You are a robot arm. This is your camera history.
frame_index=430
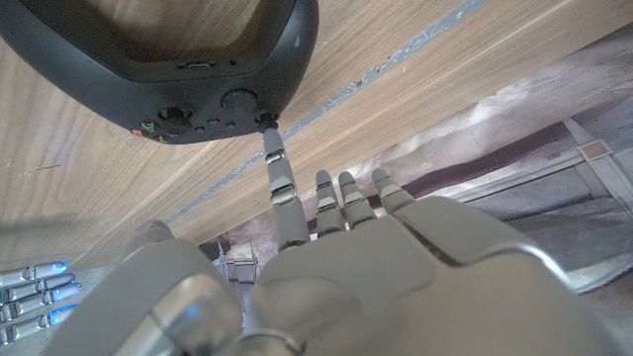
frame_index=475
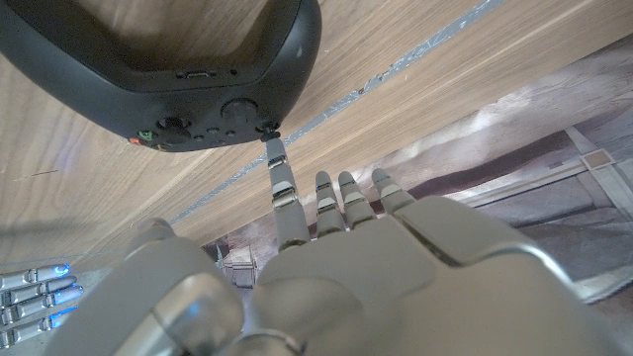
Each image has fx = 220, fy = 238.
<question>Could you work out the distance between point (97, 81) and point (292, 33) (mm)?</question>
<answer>96 millimeters</answer>
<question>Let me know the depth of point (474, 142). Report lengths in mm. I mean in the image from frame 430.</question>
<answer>417 millimeters</answer>
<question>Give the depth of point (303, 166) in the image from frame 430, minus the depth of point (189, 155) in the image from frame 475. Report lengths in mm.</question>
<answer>174 millimeters</answer>
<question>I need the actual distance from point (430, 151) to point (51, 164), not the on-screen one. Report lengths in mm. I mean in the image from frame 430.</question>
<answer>547 millimeters</answer>
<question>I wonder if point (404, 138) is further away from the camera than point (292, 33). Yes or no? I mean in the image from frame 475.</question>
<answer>yes</answer>
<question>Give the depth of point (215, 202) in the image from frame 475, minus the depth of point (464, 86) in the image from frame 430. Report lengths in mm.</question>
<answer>101 millimeters</answer>
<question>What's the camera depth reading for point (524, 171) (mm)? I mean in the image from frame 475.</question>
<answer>380 millimeters</answer>
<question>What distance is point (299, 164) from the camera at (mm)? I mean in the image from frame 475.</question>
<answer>392 millimeters</answer>
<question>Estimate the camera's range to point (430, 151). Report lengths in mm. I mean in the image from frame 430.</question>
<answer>446 millimeters</answer>
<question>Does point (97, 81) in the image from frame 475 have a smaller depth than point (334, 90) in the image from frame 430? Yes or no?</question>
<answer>yes</answer>
